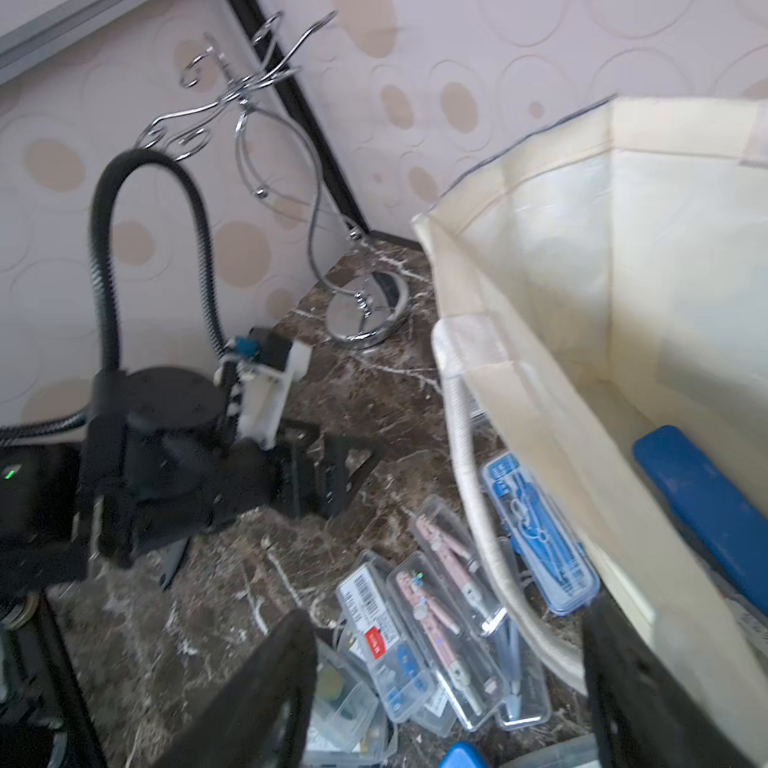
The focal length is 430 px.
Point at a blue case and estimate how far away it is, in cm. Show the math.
Position in the image: (753, 553)
Endpoints: (699, 542), (745, 498)
Span in pixels = √((745 − 699)² + (542 − 498)²) = 64 px
Physical span ≈ 5.1 cm
Depth = focal length × physical span / span in pixels = 430 × 5.1 / 64 = 34.3 cm
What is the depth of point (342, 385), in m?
0.62
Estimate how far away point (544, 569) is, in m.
0.40
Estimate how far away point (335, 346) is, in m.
0.68
